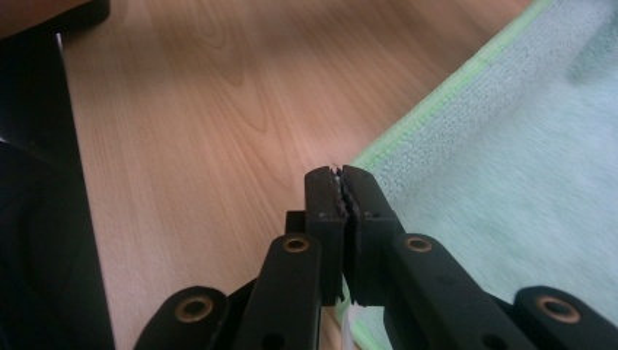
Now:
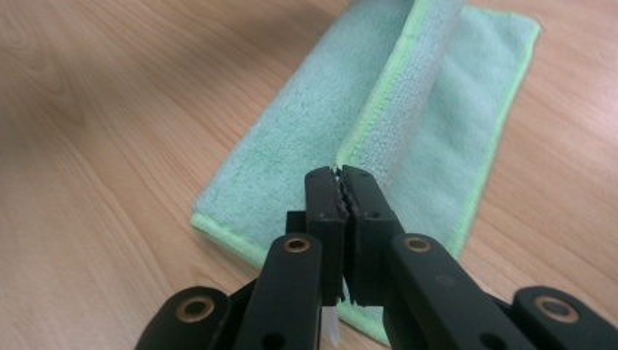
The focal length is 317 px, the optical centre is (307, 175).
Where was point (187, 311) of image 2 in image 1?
on the gripper
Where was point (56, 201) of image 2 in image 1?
hidden
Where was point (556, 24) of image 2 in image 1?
out of view
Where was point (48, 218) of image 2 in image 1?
hidden
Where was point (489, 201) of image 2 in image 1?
out of view
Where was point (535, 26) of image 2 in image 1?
out of view
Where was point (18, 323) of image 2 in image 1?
out of view
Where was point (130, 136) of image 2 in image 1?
hidden
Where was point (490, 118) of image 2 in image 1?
out of view
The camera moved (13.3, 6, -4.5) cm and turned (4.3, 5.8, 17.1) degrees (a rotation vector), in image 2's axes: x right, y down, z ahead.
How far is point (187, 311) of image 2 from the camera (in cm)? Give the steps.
Match in image 1: it moves with the camera, so can't triangulate
Estimated depth: about 5.6 cm
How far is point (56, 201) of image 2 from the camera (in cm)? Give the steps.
Match in image 1: hidden, so can't triangulate
Estimated depth: about 18.3 cm
